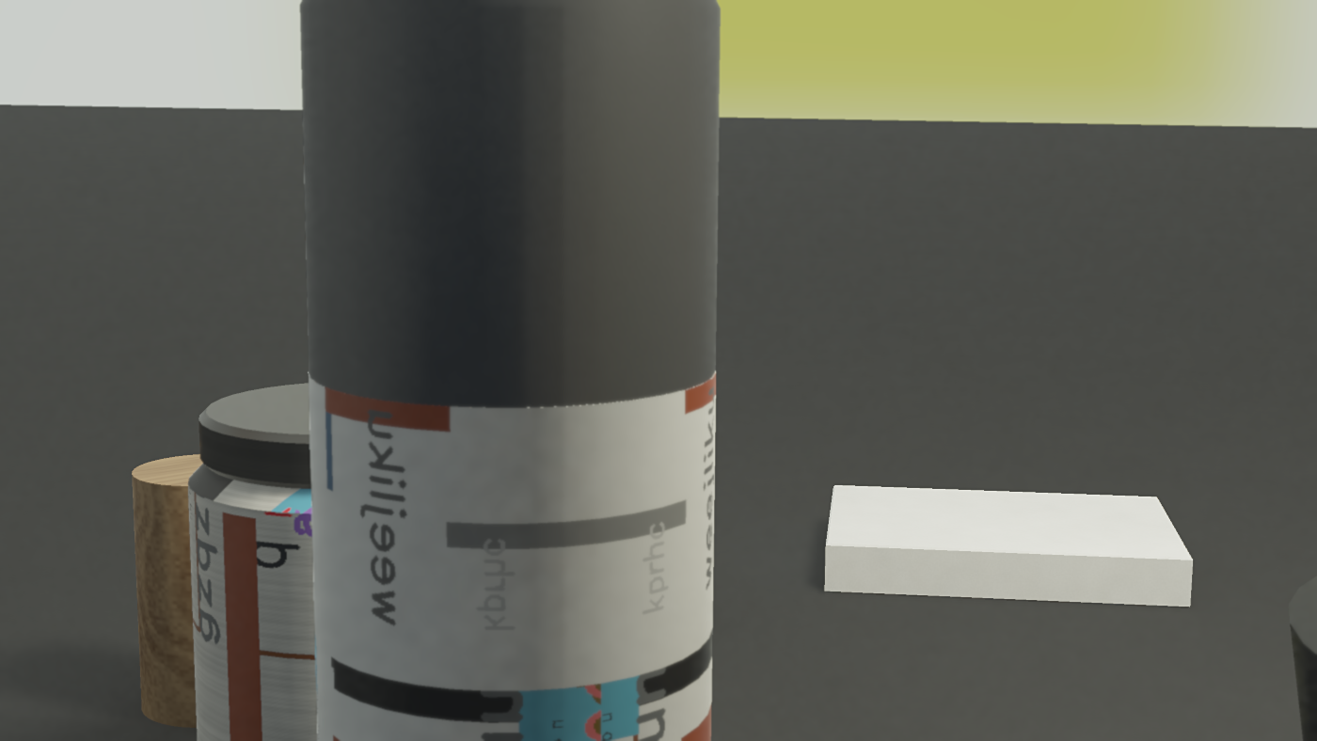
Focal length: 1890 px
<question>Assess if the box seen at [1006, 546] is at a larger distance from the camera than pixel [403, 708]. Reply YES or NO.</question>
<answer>YES</answer>
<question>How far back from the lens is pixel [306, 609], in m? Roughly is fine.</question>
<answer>Depth: 0.50 m.</answer>
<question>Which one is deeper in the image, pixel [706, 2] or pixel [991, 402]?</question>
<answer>Pixel [991, 402] is the farther one.</answer>
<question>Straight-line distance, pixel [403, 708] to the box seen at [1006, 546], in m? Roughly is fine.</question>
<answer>Around 0.43 m.</answer>
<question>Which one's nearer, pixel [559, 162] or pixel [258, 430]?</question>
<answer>It looks like pixel [559, 162] is nearer.</answer>
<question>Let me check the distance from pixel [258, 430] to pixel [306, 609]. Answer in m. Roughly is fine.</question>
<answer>I get 0.05 m.</answer>
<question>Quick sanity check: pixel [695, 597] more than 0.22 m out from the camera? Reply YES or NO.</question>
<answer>YES</answer>
